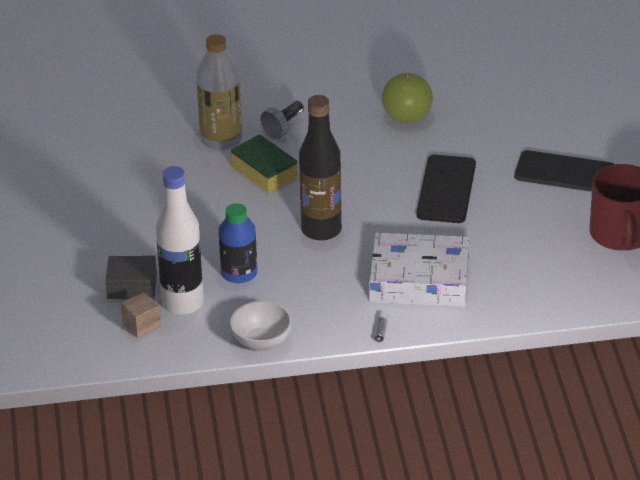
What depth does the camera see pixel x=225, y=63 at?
I'd say 3.7 metres.

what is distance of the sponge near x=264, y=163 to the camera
Somewhere near 3.7 metres.

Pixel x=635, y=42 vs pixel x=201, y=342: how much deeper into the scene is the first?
0.5 metres farther.

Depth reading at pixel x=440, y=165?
Somewhere near 3.7 metres.

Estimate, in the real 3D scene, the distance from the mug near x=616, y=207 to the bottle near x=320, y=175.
They're about 0.4 metres apart.

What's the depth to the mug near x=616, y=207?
Maybe 3.5 metres.

